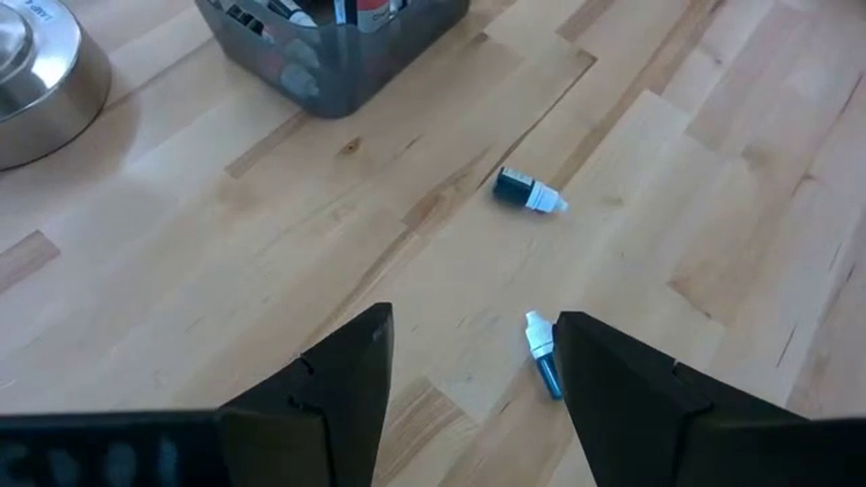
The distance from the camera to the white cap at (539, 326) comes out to 24.6 centimeters.
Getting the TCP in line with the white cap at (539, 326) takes 4.7 centimeters to the right and 7.0 centimeters down.
